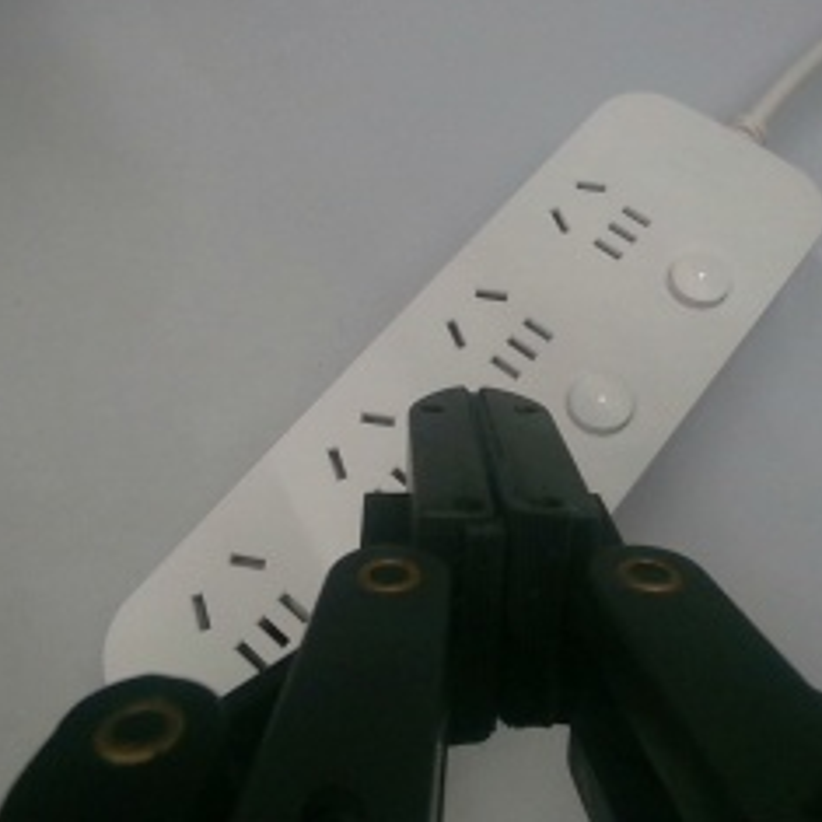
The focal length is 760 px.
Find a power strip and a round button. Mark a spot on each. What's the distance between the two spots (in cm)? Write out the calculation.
Power strip: at (592, 309), depth ≈ 18.4 cm
Round button: at (603, 400), depth ≈ 17.3 cm
Difference across the image ≈ 2.2 cm
Depth difference = 18.4 − 17.3 = 1.1 cm
Distance = √(difference across the image² + depth difference²) = √(2.2² + 1.1²) = 2.5 cm
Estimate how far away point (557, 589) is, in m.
0.072
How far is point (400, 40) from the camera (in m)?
0.263
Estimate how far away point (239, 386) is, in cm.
21.3
